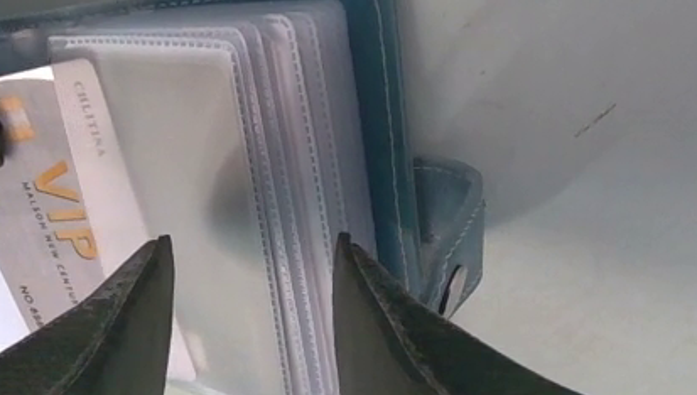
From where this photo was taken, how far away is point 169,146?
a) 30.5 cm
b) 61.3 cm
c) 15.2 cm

c

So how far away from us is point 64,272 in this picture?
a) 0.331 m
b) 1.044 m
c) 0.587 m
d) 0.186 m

d

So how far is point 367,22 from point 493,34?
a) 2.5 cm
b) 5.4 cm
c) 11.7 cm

a

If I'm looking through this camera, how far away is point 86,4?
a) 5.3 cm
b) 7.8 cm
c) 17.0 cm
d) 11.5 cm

c

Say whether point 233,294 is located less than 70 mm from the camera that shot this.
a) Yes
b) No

b

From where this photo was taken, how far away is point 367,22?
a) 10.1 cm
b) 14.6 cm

b

